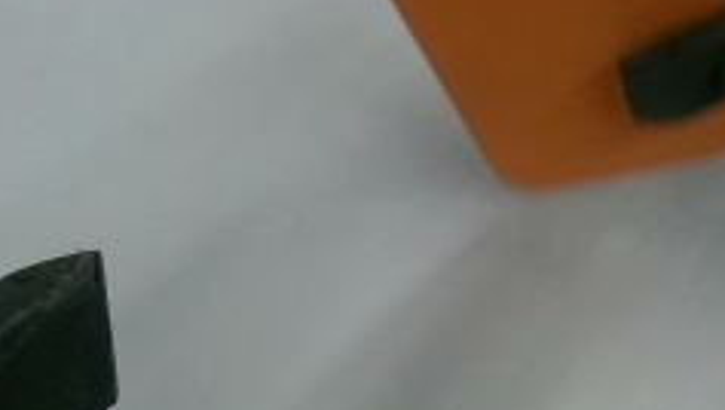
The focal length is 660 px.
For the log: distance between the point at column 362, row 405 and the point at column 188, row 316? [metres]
0.059

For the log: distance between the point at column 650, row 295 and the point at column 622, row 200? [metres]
0.038

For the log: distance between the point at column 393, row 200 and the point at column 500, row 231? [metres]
0.038

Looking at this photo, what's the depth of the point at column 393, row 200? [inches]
9.0

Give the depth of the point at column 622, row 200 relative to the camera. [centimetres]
23.5

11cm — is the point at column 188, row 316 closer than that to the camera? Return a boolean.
false

